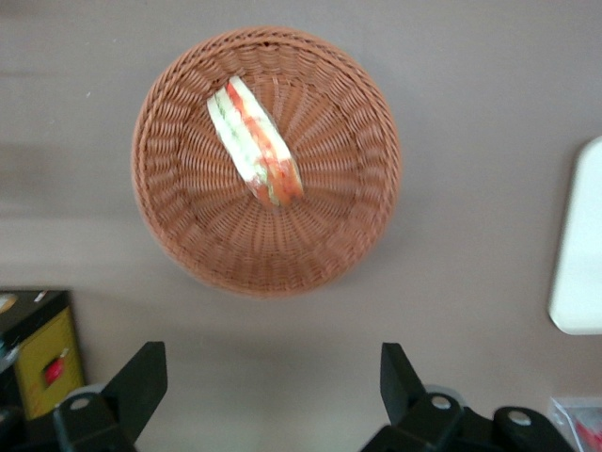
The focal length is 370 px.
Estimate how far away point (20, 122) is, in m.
0.43
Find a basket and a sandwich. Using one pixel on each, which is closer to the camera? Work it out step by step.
Basket: at (179, 240), depth ~ 42.9 cm
Sandwich: at (256, 142), depth ~ 34.7 cm
Compare the depths: 34.7 < 42.9
Closer: sandwich
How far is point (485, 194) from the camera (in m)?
0.47
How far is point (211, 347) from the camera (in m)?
0.52
